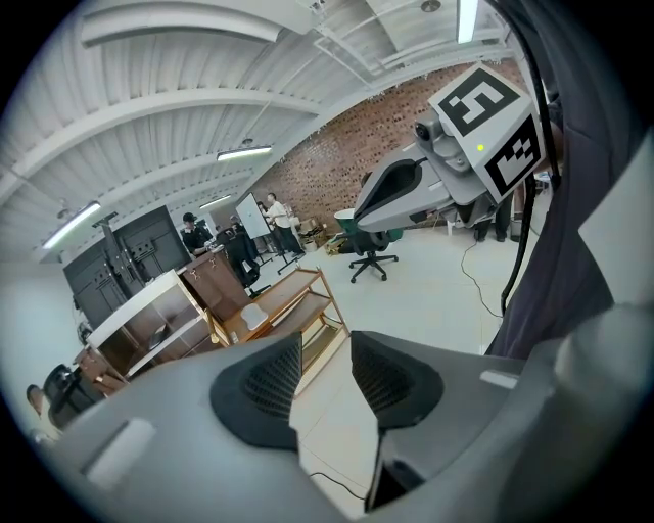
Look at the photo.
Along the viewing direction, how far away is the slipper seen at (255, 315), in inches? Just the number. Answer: 29.8
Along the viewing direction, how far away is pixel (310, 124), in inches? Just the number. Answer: 98.1
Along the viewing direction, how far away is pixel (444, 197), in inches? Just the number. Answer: 4.2
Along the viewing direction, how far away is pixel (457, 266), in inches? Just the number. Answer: 54.0
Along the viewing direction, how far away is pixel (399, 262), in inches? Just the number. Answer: 74.1
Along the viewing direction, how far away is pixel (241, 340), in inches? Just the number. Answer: 24.8
